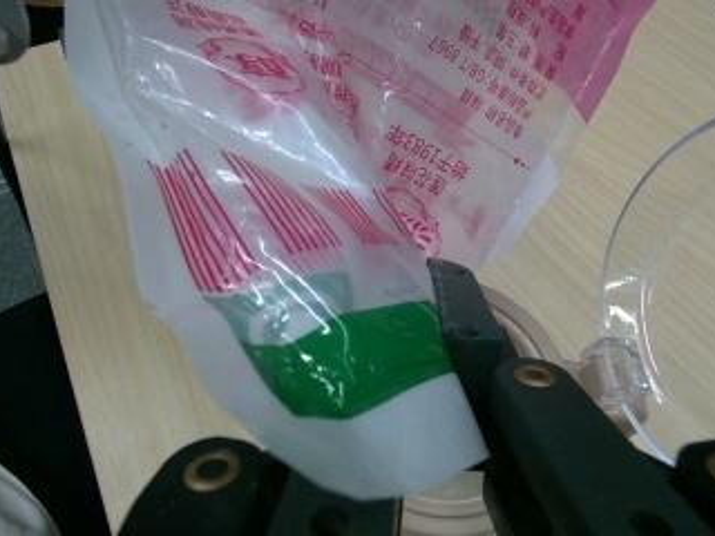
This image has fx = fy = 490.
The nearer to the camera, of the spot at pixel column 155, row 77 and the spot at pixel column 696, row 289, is the spot at pixel column 155, row 77.
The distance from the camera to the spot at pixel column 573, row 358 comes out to 24.4 cm.
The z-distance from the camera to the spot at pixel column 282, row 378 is 6.4 cm.
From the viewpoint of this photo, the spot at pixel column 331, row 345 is 6.6 cm away.
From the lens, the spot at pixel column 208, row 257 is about 6.9 cm away.
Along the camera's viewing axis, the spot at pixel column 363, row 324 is 6.9 cm out.
